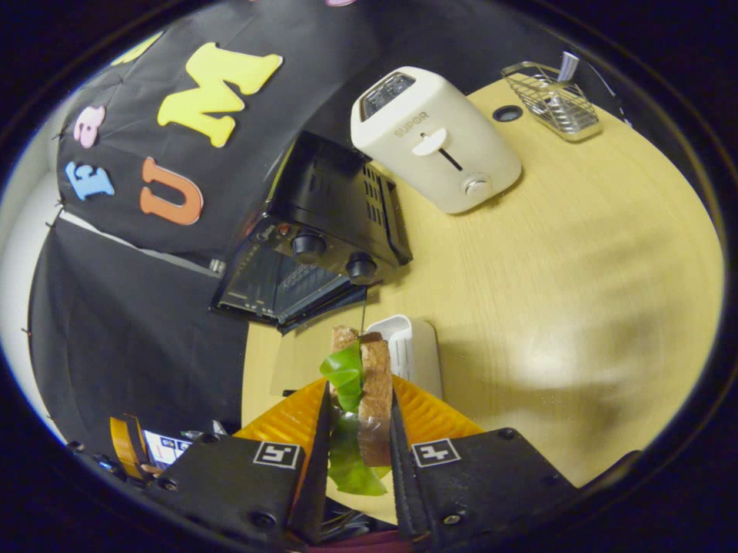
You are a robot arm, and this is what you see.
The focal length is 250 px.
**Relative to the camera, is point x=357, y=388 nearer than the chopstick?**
no chopstick in view

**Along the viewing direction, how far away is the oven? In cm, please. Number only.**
23.3

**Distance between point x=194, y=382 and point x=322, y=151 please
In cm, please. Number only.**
139.0

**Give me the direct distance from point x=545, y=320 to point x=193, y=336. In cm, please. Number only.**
138.9

